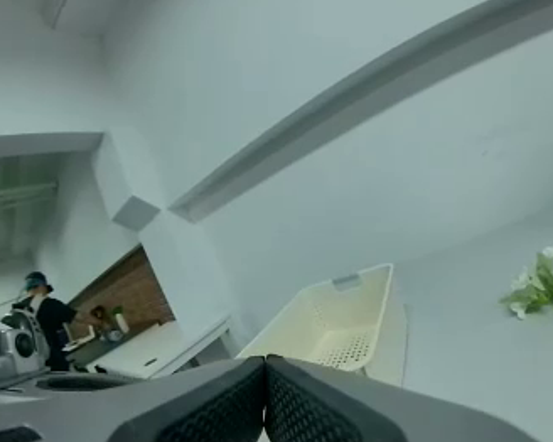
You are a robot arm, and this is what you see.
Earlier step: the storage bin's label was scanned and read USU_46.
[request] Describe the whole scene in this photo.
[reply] A dark two-fingered gripper points into a mostly white room seen at a tilted angle. Ahead of it is a pale, perforated basket, with white flowers and green leaves at the right edge. On the left, a person in dark clothing and headgear stands near some equipment and a brown brick-patterned surface.
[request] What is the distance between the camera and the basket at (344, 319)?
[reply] approximately 62.2 cm
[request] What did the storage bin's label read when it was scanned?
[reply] USU_46
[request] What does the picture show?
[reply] It shows a tilted view from a gripper in a white room, with a cream-coloured container ahead, flowers to the right and a person in the background on the left.
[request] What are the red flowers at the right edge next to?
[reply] The flowers are white, not red; they're next to green leaves.
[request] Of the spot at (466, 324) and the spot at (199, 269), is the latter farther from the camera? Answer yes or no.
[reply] yes
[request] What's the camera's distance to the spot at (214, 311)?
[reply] approximately 149.8 cm
